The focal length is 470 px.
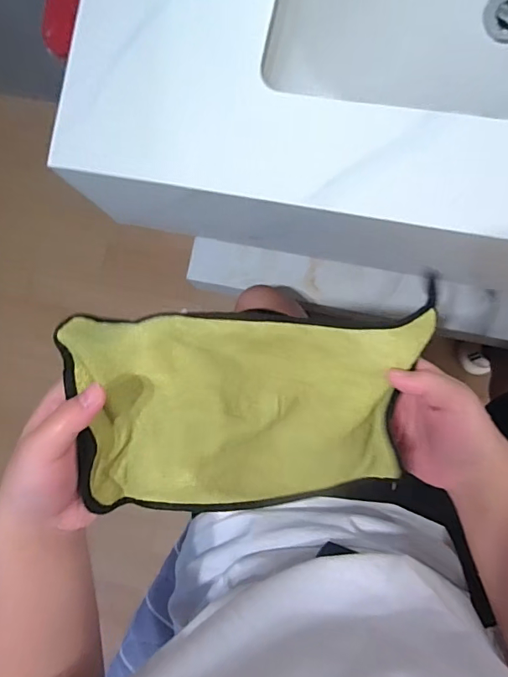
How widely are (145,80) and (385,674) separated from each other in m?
0.509

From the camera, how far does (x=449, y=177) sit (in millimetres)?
403

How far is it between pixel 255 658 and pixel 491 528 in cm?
21.1

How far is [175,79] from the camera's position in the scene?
45.1cm

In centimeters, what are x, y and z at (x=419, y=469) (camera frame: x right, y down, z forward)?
(14.5, 11.6, 39.9)

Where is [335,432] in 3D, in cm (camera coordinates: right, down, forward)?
(6.8, 8.0, 38.3)

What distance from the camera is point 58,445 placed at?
11.61 inches

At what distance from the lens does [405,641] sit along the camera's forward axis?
308 millimetres

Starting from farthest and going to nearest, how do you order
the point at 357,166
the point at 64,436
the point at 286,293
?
1. the point at 286,293
2. the point at 357,166
3. the point at 64,436

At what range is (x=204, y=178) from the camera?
0.429 meters

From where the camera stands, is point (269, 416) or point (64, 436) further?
point (269, 416)

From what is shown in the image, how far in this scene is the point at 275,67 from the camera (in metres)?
0.469

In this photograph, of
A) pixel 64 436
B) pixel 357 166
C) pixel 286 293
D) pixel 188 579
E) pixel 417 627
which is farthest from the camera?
pixel 286 293

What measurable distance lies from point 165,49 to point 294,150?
15.0cm

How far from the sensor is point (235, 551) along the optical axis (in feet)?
1.639

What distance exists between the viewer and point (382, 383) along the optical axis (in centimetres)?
37.8

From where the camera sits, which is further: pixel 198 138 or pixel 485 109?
pixel 485 109

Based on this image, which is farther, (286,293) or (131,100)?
(286,293)

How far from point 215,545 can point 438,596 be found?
26.7 centimetres

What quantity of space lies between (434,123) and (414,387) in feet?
0.710

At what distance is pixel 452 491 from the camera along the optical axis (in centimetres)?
38.5

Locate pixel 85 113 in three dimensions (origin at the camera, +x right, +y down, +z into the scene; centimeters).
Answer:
(-15.0, -19.8, 45.4)

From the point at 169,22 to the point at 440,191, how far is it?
0.927ft
